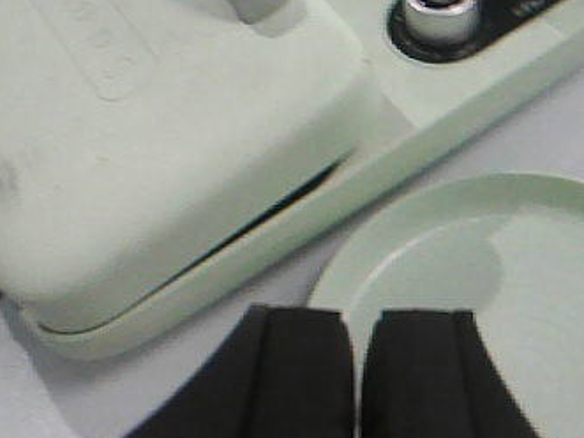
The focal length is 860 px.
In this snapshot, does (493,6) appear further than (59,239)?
Yes

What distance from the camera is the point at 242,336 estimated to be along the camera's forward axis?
4.18 inches

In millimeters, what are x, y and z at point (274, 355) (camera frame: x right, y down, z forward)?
(-2, 16, 104)

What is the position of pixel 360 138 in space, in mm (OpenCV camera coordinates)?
(28, -32, 344)

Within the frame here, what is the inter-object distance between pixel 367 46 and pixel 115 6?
0.364 feet

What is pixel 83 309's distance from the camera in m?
0.323

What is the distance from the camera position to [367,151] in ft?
1.179

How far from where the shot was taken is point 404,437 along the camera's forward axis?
8.6 centimetres

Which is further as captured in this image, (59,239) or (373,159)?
(373,159)

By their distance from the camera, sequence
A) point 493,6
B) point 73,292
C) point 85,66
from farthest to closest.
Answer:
point 493,6 → point 85,66 → point 73,292

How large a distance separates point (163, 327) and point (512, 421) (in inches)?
11.34

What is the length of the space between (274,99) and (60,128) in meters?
0.083

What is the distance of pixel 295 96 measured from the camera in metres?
0.321

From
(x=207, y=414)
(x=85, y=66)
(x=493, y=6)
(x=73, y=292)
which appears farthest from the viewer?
(x=493, y=6)

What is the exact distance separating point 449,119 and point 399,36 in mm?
47

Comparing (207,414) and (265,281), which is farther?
(265,281)

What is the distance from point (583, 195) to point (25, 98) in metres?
0.238

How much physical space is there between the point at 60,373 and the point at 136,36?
155mm

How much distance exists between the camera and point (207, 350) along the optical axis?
0.390 metres

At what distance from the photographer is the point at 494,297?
37.3 centimetres

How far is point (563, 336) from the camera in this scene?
35.8 centimetres

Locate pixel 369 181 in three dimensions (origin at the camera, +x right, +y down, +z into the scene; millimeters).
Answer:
(33, -16, 368)

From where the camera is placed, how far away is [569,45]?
37.7 cm
